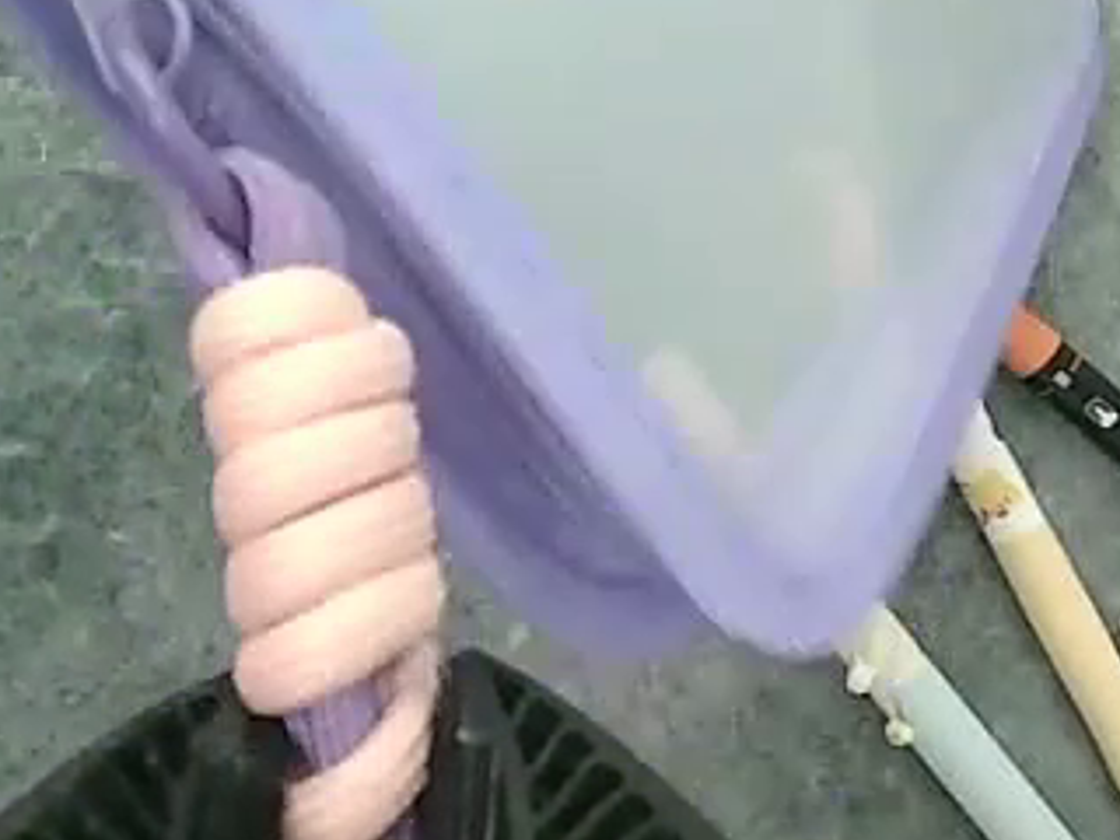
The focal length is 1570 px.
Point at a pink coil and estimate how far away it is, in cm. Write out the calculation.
Location: (323, 516)
Edge pixels: (233, 614), (442, 586)
Size in the image = √((442 - 233)² + (614 - 586)²) = 211 px
Physical size ≈ 1.7 cm
Depth = focal length × physical size / size in the image = 1570 × 1.7 / 211 = 12.6 cm
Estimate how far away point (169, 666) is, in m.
0.27
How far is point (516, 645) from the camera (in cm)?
27.5
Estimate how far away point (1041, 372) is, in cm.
28.3
